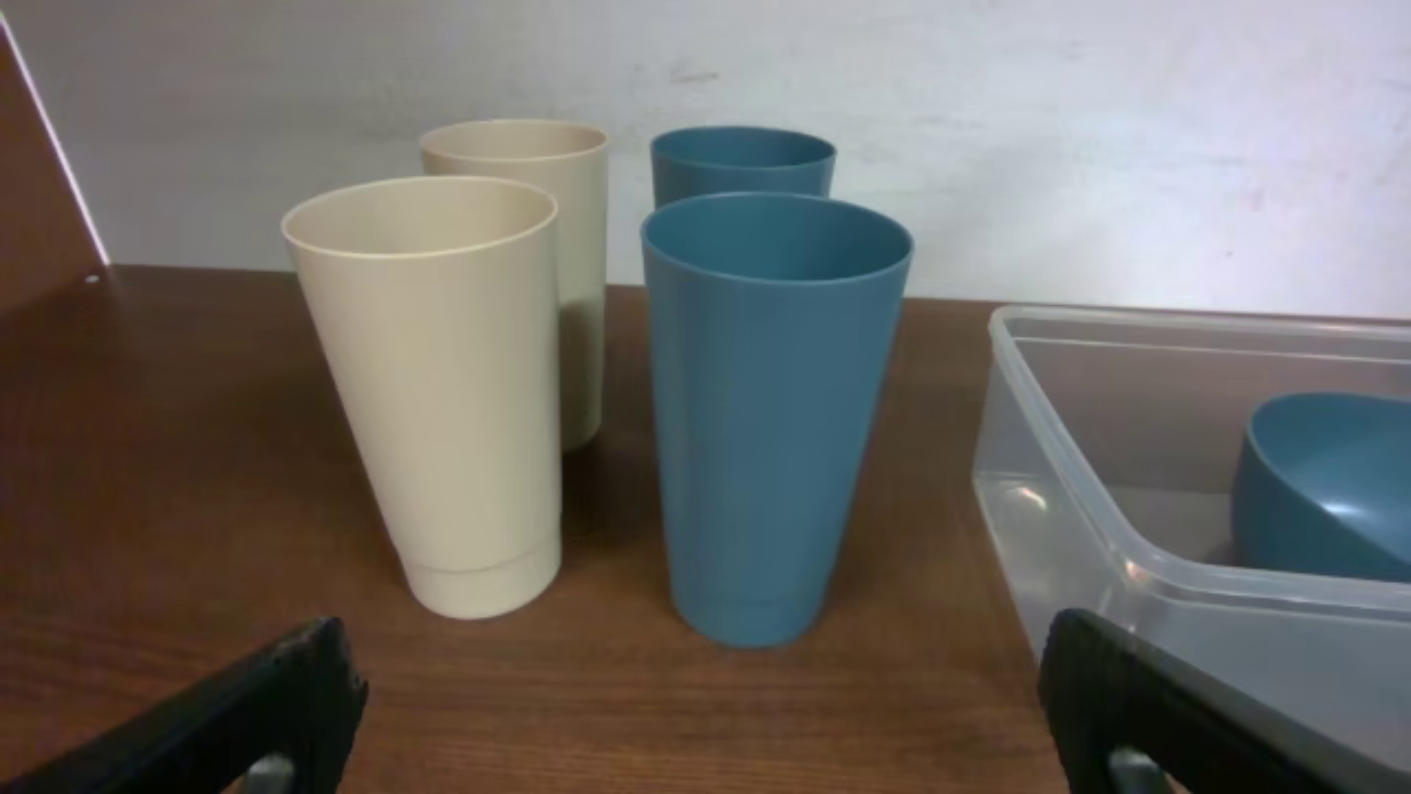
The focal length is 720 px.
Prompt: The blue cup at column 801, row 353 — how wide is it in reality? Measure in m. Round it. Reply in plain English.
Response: Close to 0.07 metres.

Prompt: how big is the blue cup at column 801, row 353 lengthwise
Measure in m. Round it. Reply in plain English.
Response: Maybe 0.18 metres.

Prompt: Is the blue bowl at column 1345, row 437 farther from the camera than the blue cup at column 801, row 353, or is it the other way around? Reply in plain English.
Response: I'd go with the blue bowl.

